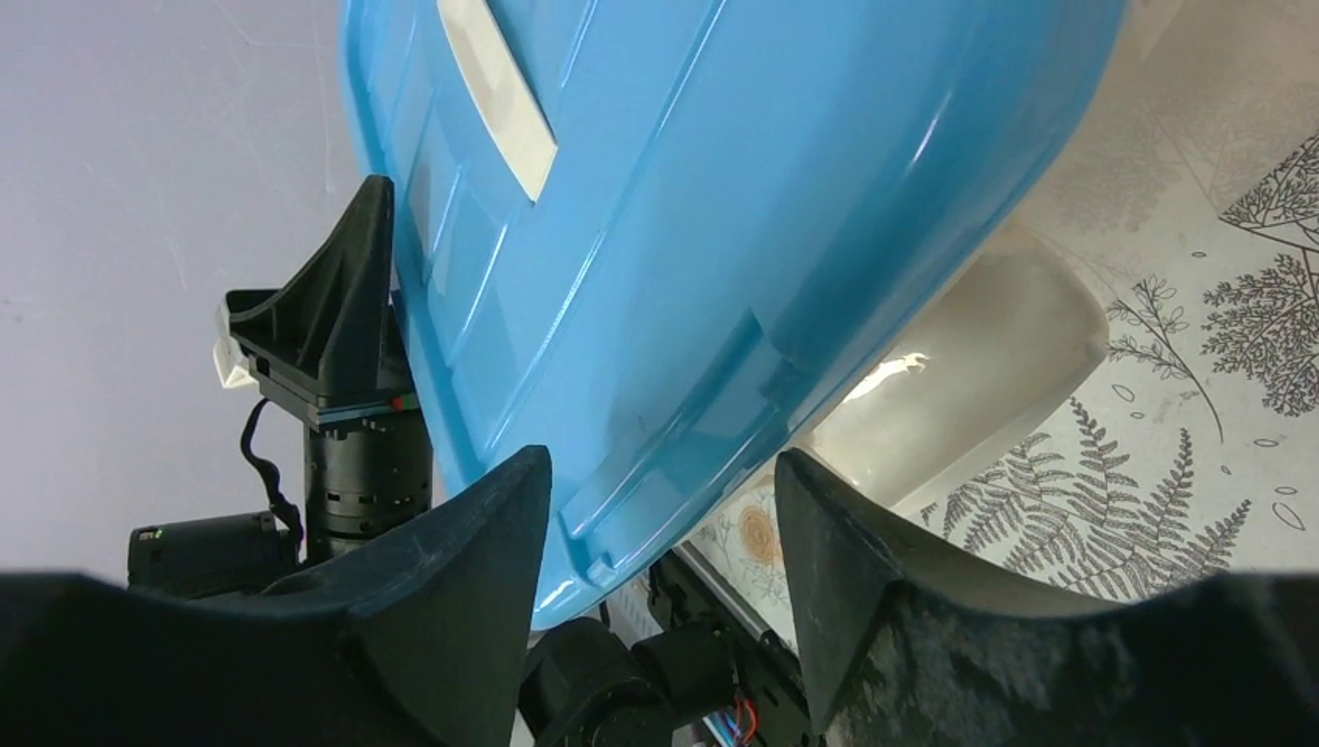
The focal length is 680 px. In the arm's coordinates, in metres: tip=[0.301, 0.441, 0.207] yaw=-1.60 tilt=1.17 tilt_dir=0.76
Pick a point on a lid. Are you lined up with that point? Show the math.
Lid: at (706, 178)
Going straight down, the gripper lands at: (680, 460)
Error right in the picture ≈ 0.002 m
Error up in the picture ≈ 0.061 m
Picture right, in the arm's axes = (cos(yaw), sin(yaw)) = (cos(-1.60), sin(-1.60)) = (-0.029, -1.000)
Picture up, in the arm's axes = (-sin(yaw), cos(yaw)) = (1.000, -0.029)
Move = error right · picture right + error up · picture up = 0.002 · (-0.029, -1.000) + 0.061 · (1.000, -0.029) = (0.061, -0.004) m
Target = tip + move = (0.301, 0.441) + (0.061, -0.004) = (0.362, 0.437) m
Length of the move = √(0.061² + (-0.004)²) = 0.061 m
Lined up (within 0.02 m)? 0.061 ≥ 0.02, so no
